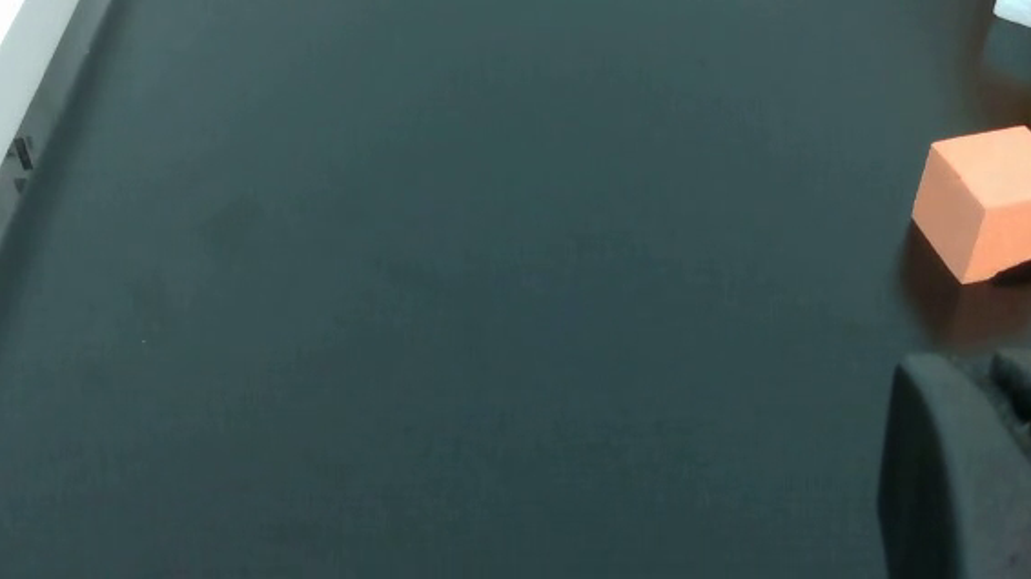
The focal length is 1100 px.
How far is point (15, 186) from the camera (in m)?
0.476
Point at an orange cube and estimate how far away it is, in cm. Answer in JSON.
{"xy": [997, 203], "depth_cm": 37.6}
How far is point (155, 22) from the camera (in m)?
0.547
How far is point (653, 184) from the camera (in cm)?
44.4
